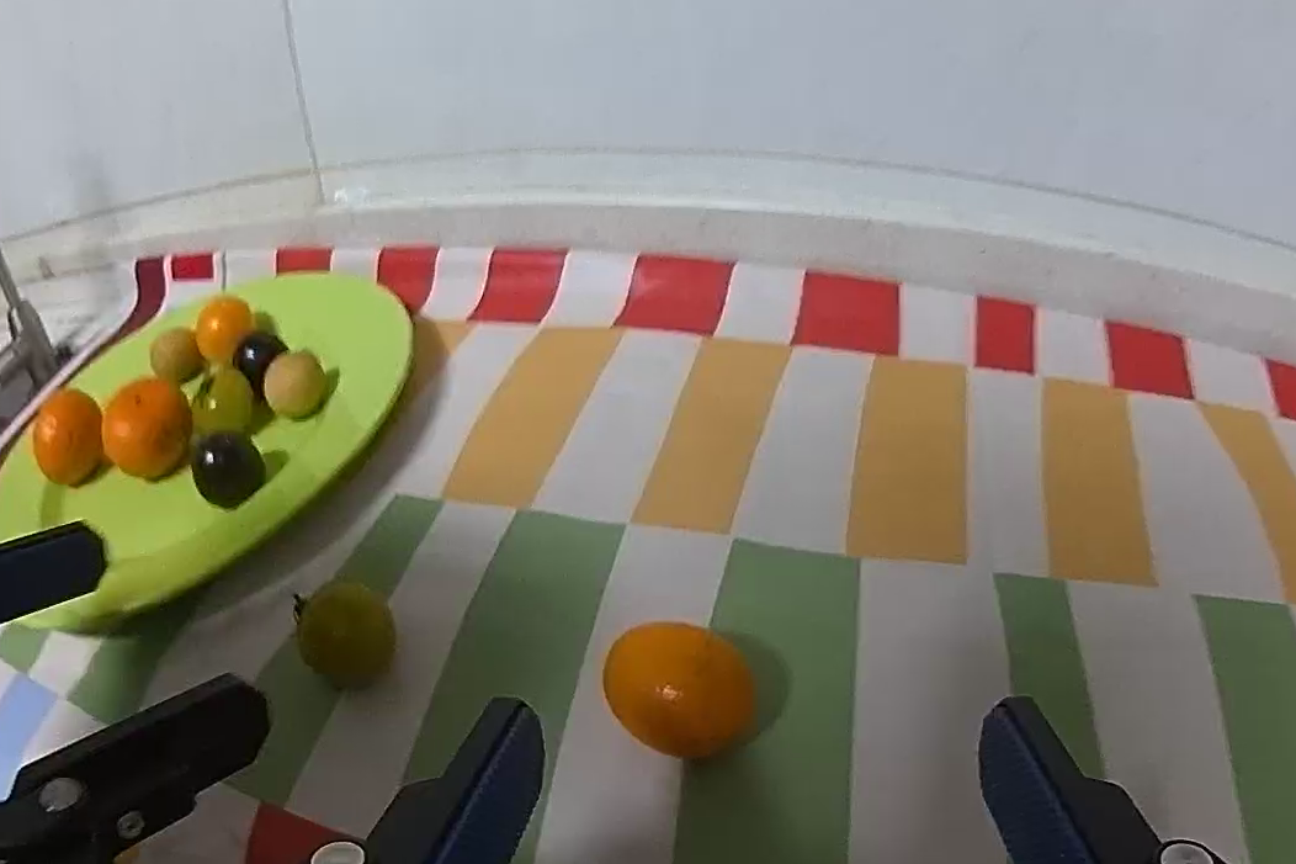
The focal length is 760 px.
If a vertical line is drawn on the image halfway between the green fruit near (348,631) and the orange near (680,687), is the orange near (680,687) to its left or right?
[A] left
[B] right
B
Suppose the green fruit near (348,631) and the orange near (680,687) switched positions. On which side of the green fruit near (348,631) would the orange near (680,687) then be, left or right?
[A] right
[B] left
B
